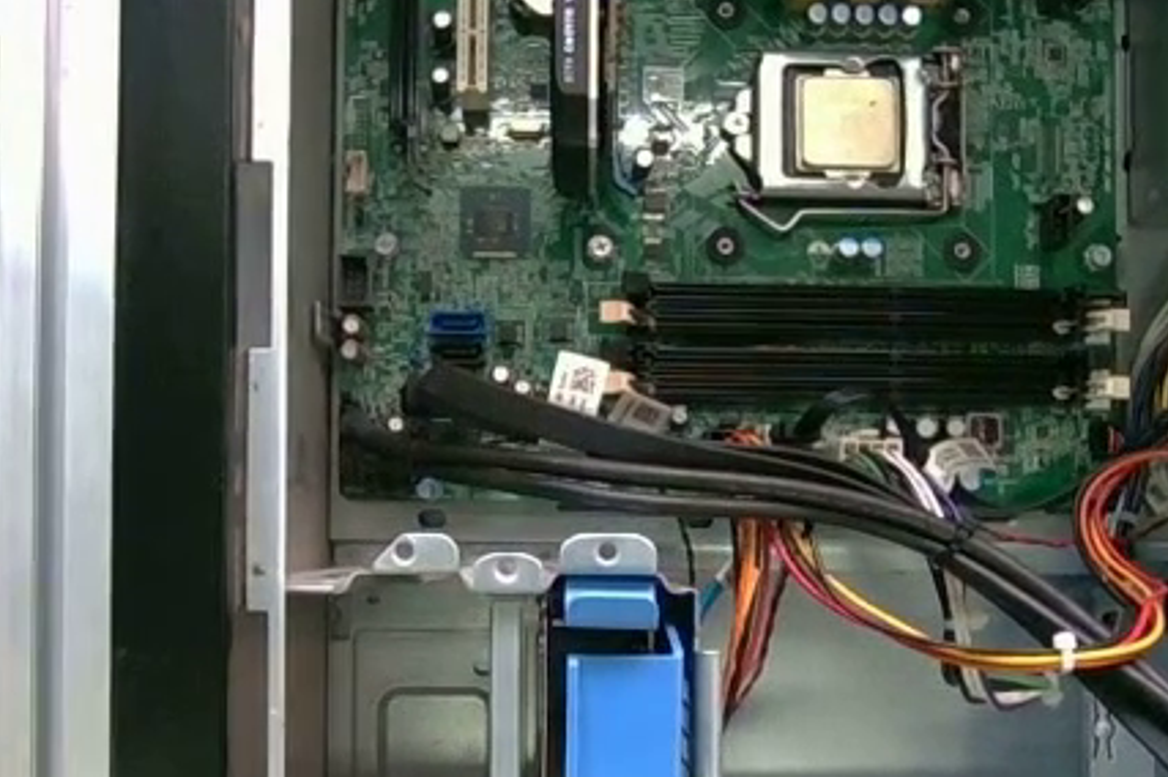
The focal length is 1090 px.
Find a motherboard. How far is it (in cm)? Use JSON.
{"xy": [720, 146], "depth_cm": 33.5}
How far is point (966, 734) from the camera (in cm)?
35.2
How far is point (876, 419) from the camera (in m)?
0.326
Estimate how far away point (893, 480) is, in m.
0.298
